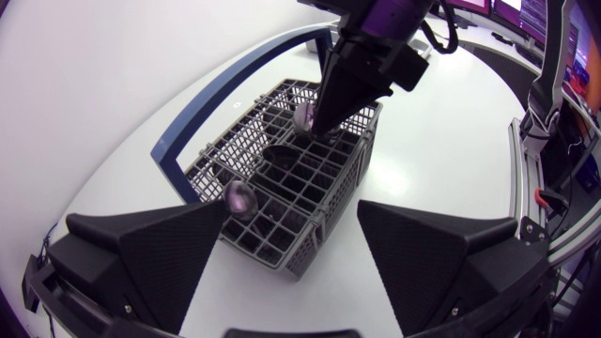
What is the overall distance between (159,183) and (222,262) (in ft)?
0.732

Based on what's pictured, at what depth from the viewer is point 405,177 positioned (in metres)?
0.298

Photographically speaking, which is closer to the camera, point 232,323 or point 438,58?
point 232,323

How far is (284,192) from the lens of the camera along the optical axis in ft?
0.615

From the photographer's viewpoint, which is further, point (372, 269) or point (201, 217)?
point (372, 269)

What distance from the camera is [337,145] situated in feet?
0.680

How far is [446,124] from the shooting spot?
13.81 inches

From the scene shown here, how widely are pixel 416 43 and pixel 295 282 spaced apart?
746 mm

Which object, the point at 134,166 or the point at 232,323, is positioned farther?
the point at 134,166

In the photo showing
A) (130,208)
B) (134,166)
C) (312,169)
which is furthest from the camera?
(134,166)

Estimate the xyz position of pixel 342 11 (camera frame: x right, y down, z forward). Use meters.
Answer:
(0.038, -0.106, 0.132)

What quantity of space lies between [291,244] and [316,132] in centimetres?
9.7

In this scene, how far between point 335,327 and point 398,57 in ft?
0.888

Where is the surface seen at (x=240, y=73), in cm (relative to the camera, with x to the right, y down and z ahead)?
(-3.4, -5.3, 13.2)

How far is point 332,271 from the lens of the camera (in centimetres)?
23.2

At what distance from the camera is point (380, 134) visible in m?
0.361

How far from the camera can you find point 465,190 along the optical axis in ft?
0.847

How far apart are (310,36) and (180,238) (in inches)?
7.51

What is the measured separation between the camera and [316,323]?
19.1 centimetres

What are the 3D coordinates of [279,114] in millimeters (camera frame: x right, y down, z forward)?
(-15, -47, 251)

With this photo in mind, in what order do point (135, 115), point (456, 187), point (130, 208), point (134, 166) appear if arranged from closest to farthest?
1. point (456, 187)
2. point (130, 208)
3. point (134, 166)
4. point (135, 115)

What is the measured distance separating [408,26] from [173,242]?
18.8cm

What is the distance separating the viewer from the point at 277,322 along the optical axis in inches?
7.80
